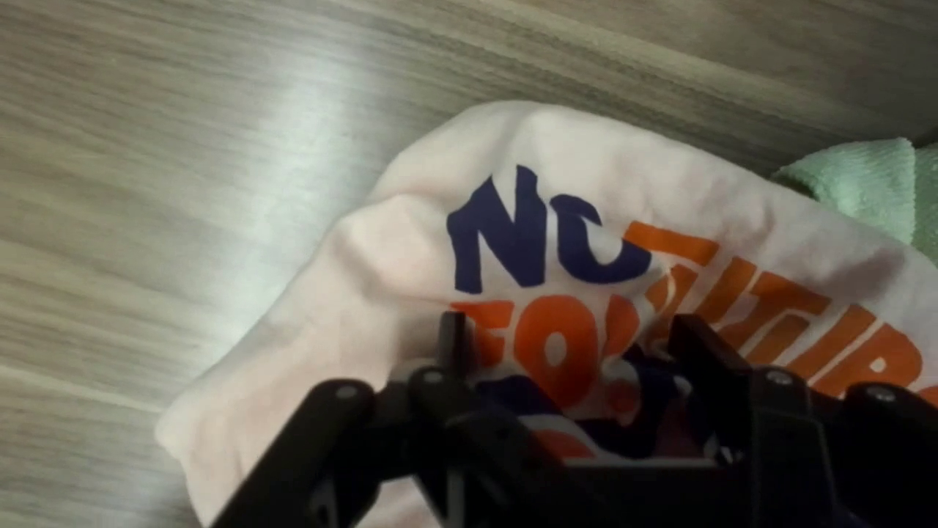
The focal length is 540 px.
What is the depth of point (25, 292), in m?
0.192
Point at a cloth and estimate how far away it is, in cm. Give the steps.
Pixel: (552, 222)
Edge pixels: (255, 326), (892, 238)
Size in the image = sqrt((892 - 255)^2 + (326 - 238)^2) = 643 px
Physical size: about 19.2 cm
Depth = focal length * physical size / size in the image = 540 * 19.2 / 643 = 16.1 cm
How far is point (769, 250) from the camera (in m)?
0.162
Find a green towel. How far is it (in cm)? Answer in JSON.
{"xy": [870, 178], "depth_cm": 17.3}
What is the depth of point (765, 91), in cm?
20.3
